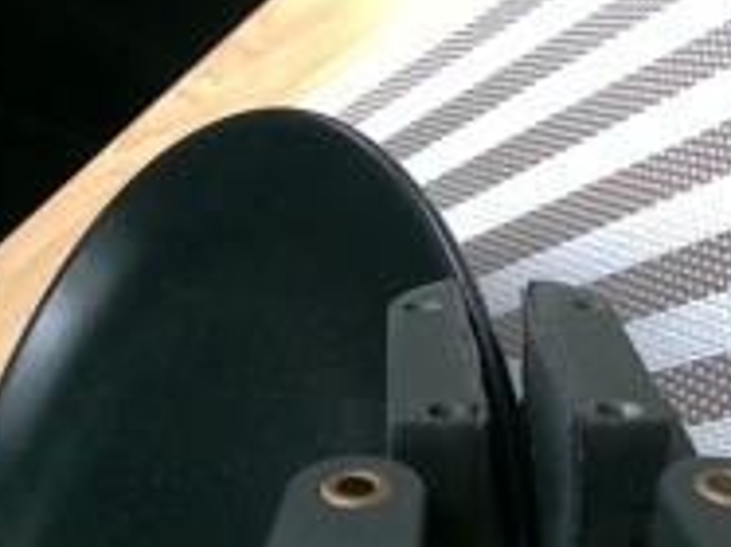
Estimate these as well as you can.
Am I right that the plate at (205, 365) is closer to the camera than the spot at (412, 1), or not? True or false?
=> true
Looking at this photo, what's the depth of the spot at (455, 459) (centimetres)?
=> Depth: 7.6 cm.
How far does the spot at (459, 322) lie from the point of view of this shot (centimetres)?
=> Its depth is about 9.7 cm.
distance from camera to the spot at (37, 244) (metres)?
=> Looks like 0.485 m.
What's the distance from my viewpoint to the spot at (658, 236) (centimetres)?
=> Its depth is about 16.2 cm.
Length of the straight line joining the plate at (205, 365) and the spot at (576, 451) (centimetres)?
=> roughly 15.2 cm
